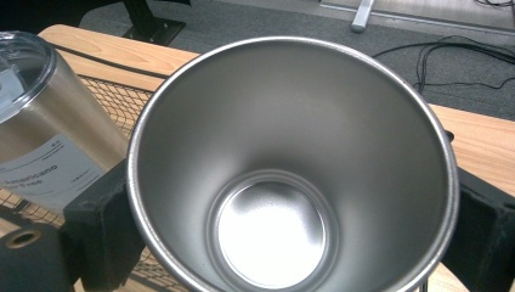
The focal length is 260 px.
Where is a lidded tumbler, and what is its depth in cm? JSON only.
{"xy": [41, 140], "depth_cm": 15.5}
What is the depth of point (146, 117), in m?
0.07
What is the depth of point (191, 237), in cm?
8.8
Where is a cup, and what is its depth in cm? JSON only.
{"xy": [286, 164], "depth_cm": 11.4}
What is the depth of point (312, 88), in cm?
9.2
